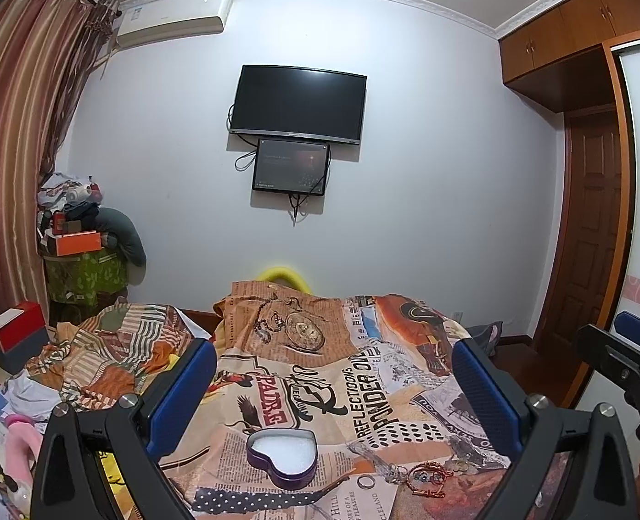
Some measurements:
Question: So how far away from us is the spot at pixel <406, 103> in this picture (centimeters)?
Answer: 150.6

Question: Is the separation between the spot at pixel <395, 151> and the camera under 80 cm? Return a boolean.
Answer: False

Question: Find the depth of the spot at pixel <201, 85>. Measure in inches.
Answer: 55.0

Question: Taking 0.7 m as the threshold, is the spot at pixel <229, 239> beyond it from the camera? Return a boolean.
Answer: True

